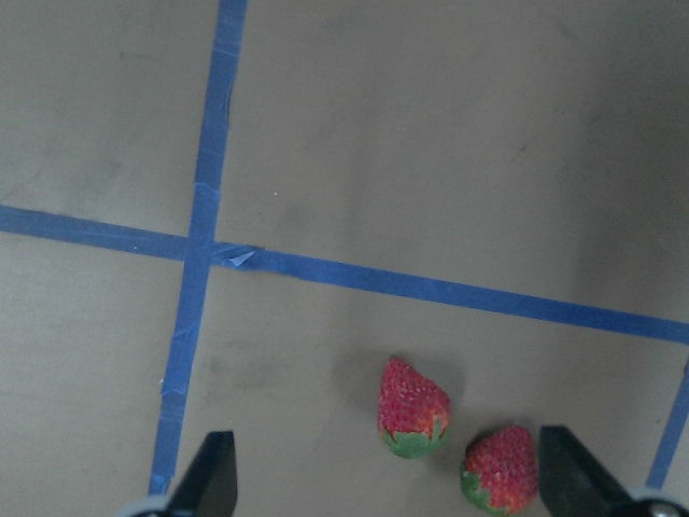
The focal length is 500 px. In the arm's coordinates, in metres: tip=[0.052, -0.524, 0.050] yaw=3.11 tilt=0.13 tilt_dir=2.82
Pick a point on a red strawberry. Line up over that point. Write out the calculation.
Red strawberry: pixel (412, 404)
Going straight down, the gripper lands at: (358, 375)
Error right in the image ≈ 0.018 m
Error up in the image ≈ -0.003 m
Image right, in the arm's axes = (cos(yaw), sin(yaw)) = (cos(3.11), sin(3.11)) = (-1.000, 0.032)
Image up, in the arm's axes = (-sin(yaw), cos(yaw)) = (-0.032, -1.000)
Move = error right × image right + error up × image up = 0.018 × (-1.000, 0.032) + (-0.003) × (-0.032, -1.000) = (-0.018, 0.004) m
Goal = tip + move = (0.052, -0.524) + (-0.018, 0.004) = (0.034, -0.520) m
Length of the move = √((-0.018)² + 0.004²) = 0.018 m
Lined up before moving (within 0.02 m)? 0.018 < 0.02, so yes
